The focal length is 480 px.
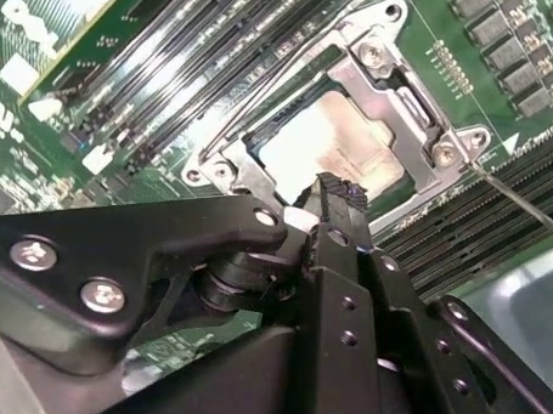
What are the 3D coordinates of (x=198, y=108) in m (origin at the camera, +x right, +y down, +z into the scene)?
(-0.028, -0.036, 0.179)

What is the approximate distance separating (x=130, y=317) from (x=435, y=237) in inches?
6.10

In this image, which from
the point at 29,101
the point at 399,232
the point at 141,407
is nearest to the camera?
the point at 141,407

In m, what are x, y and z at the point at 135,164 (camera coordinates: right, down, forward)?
(-0.052, -0.016, 0.182)

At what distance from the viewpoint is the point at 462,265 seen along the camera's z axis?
0.663 feet

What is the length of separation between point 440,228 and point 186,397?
0.154m

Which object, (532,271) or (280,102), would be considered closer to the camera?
(280,102)

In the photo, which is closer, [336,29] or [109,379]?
[109,379]

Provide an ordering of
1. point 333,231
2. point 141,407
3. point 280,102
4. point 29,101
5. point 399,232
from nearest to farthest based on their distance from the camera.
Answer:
point 141,407, point 333,231, point 29,101, point 280,102, point 399,232

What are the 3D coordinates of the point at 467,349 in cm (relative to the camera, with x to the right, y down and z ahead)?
(4.3, 3.2, 10.6)

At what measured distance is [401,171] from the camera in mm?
178

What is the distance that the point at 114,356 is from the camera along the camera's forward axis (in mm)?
69

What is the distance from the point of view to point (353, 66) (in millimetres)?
160

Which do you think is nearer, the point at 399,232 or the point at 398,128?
the point at 398,128

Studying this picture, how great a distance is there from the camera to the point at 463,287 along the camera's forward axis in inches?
8.18

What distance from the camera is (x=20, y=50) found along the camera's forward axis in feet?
0.577

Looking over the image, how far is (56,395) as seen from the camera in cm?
6.3

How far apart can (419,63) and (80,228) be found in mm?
130

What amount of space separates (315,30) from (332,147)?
0.130 ft

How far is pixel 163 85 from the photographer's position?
0.574 feet

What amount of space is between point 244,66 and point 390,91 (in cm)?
5.1

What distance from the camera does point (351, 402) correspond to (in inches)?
2.63

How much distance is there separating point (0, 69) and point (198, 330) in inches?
5.42
